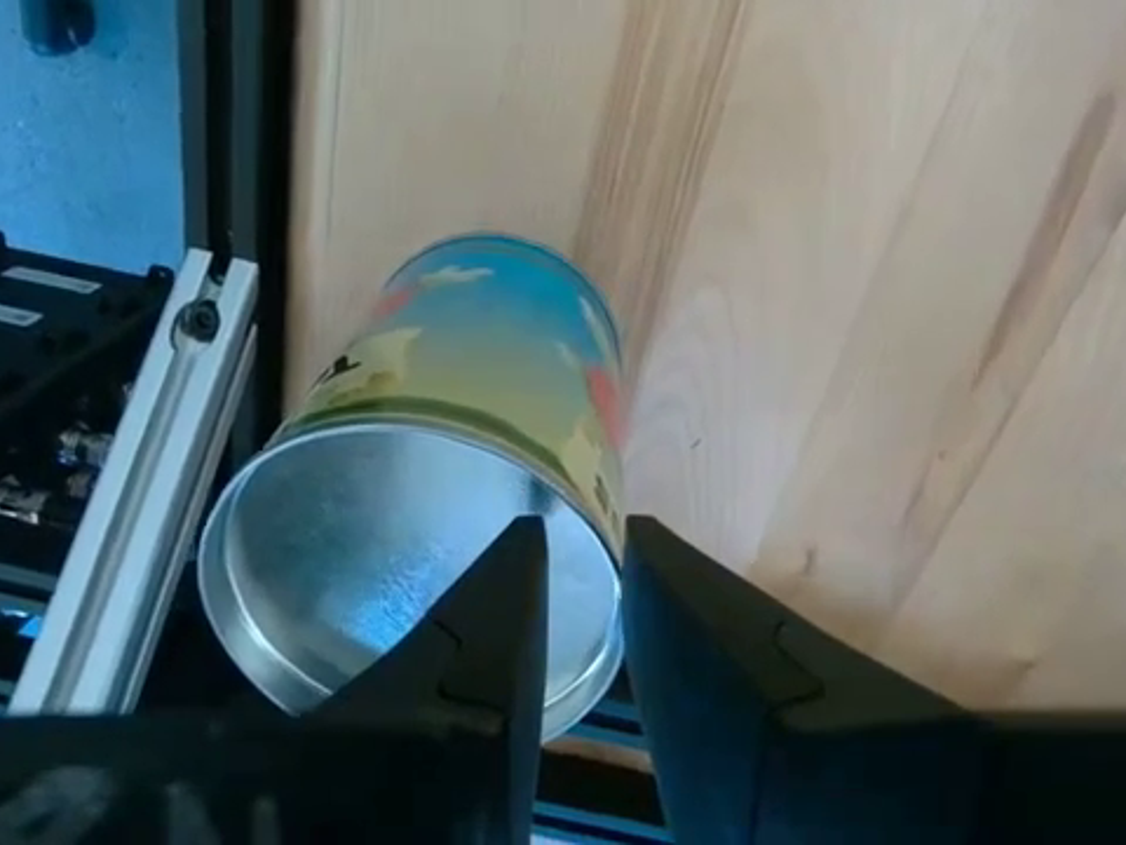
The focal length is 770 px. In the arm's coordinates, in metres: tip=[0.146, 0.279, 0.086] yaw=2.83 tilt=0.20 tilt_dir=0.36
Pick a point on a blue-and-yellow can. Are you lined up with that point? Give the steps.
Blue-and-yellow can: pixel (456, 402)
Going straight down, the gripper lands at: (603, 536)
Error right in the image ≈ -0.023 m
Error up in the image ≈ 0.018 m
Image right, in the arm's axes = (cos(yaw), sin(yaw)) = (cos(2.83), sin(2.83)) = (-0.952, 0.307)
Image up, in the arm's axes = (-sin(yaw), cos(yaw)) = (-0.307, -0.952)
Move = error right × image right + error up × image up = -0.023 × (-0.952, 0.307) + 0.018 × (-0.307, -0.952) = (0.016, -0.024) m
New position = tip + move = (0.146, 0.279) + (0.016, -0.024) = (0.162, 0.255) m
Distance to move = √(0.016² + (-0.024)²) = 0.029 m
Lined up (within 0.02 m)? 0.029 ≥ 0.02, so no
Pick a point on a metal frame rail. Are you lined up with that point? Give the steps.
Metal frame rail: pixel (127, 541)
Going straight down, the gripper lands at: (603, 536)
Error right in the image ≈ -0.113 m
Error up in the image ≈ -0.044 m
Image right, in the arm's axes = (cos(yaw), sin(yaw)) = (cos(2.83), sin(2.83)) = (-0.952, 0.307)
Image up, in the arm's axes = (-sin(yaw), cos(yaw)) = (-0.307, -0.952)
Move = error right × image right + error up × image up = -0.113 × (-0.952, 0.307) + (-0.044) × (-0.307, -0.952) = (0.121, 0.007) m
New position = tip + move = (0.146, 0.279) + (0.121, 0.007) = (0.267, 0.286) m
Distance to move = √(0.121² + 0.007²) = 0.121 m
Lined up (within 0.02 m)? 0.121 ≥ 0.02, so no
